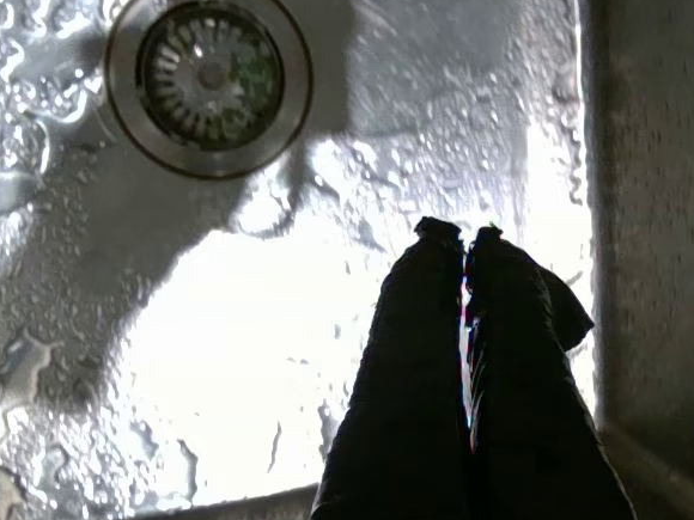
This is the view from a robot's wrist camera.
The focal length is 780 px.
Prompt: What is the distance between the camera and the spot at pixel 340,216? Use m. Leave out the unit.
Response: 0.495

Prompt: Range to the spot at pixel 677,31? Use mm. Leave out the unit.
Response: 402

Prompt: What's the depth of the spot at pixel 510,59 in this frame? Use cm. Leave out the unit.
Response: 49.4

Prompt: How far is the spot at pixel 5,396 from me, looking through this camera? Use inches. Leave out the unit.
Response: 18.9

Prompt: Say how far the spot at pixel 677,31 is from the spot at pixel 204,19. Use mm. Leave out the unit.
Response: 263

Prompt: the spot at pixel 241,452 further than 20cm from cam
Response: yes

